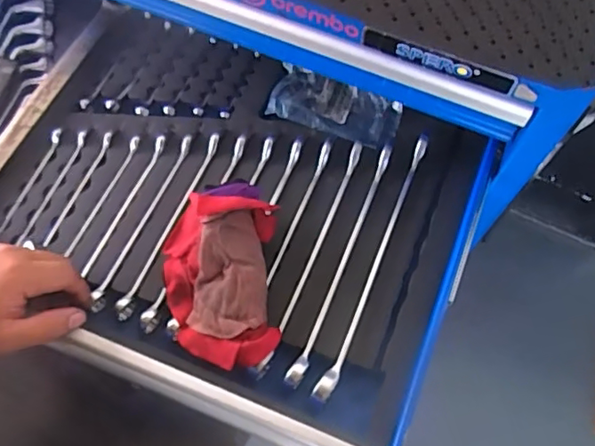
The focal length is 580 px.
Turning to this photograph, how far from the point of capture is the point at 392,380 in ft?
1.65

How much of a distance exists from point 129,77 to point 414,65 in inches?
12.54

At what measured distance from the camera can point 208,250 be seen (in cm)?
49.9

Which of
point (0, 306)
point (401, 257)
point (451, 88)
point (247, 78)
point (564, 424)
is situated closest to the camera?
point (0, 306)

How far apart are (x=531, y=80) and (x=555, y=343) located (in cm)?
108.0

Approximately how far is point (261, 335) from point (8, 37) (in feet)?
1.47

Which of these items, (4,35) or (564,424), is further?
(564,424)

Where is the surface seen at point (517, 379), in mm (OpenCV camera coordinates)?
(531, 380, 1377)

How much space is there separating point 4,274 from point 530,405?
1.26 m

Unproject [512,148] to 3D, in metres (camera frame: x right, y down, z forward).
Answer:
(0.204, -0.070, 0.540)

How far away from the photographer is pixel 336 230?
0.56m

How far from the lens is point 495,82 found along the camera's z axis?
0.47m

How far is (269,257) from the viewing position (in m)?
0.54

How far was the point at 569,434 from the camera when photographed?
1.31 meters

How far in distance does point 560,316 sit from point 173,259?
112.5 centimetres

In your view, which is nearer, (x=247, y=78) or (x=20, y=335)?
(x=20, y=335)

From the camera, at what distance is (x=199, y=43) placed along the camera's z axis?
0.66m

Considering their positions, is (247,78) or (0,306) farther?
(247,78)

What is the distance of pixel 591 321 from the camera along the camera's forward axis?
133.7 cm

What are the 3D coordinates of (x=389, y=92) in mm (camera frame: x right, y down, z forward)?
(88, -125, 552)

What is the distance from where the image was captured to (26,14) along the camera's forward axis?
665mm

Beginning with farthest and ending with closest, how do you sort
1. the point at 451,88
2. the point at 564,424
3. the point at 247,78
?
the point at 564,424 → the point at 247,78 → the point at 451,88

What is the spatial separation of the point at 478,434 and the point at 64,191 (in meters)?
1.19
